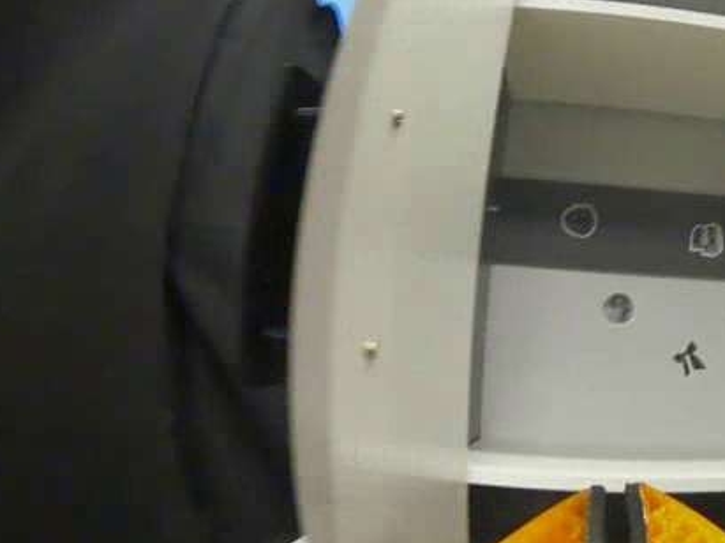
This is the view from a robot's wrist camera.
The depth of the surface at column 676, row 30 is 35.3 cm.
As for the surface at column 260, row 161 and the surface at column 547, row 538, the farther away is the surface at column 260, row 161.
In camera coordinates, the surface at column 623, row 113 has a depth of 57.3 cm.
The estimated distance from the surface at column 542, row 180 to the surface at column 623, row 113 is 13.2 cm.
